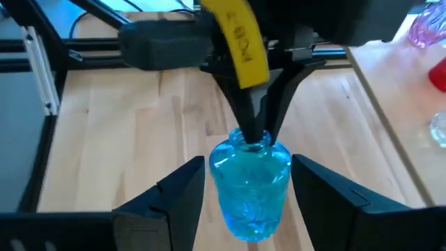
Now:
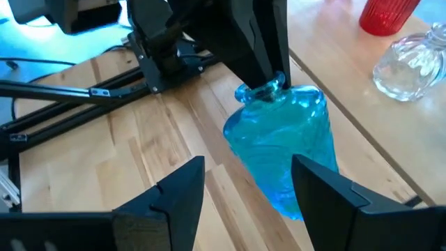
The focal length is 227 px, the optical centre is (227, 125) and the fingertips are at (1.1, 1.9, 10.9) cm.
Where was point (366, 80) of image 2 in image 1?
[423, 124]
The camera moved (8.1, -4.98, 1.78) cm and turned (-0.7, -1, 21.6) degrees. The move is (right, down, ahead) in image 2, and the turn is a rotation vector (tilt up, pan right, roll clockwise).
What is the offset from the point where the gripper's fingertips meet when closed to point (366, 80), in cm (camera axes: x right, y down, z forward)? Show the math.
In image 1: (423, 124)
Lens distortion: small
Without the rotation = (423, 124) rotated by (0.7, 1, -21.6) degrees = (415, 47)
Shift in x = 415 − 366 = 49 px
Pixels from centre = 415 − 227 = 188 px
Depth = (focal length × move right − pixels from centre × move ahead) ÷ shift = (227 × 8.1 − 188 × 1.78) ÷ 49 = (1838.7 − 334.64) ÷ 49 = 1504.06 ÷ 49 = 30.7 cm
Right of the camera ≈ 19.1 cm
Down from the camera ≈ -6.1 cm
From the fingertips = (right, down, depth) − fingertips = (19.1, -6.1, 30.7) − (1.1, 1.9, 10.9) = (18.0, -8.0, 19.8) cm
Between the fingers? no
